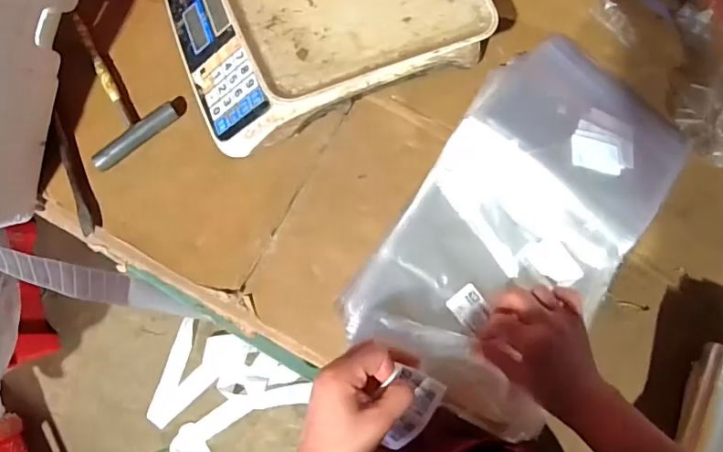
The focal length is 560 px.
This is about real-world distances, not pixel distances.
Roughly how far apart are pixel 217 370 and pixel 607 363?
108.8 cm

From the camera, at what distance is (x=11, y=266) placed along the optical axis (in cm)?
61.7

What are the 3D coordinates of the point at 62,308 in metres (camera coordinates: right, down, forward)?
(-0.843, 0.195, 1.416)

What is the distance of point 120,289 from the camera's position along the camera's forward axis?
87.2 centimetres

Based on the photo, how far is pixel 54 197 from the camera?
54.9cm

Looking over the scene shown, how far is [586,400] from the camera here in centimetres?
42.0

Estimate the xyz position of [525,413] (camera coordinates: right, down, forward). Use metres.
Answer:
(0.153, 0.169, 0.482)

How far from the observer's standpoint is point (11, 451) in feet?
4.108

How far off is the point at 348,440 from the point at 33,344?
49.51 inches

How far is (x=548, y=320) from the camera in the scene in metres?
0.452

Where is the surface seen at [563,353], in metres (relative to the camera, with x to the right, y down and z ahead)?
(0.169, 0.102, 0.438)

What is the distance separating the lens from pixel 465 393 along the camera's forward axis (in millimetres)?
500

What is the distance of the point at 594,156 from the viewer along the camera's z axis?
489 mm

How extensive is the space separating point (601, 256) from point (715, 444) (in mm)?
229

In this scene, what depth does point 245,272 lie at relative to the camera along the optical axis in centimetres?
53.3
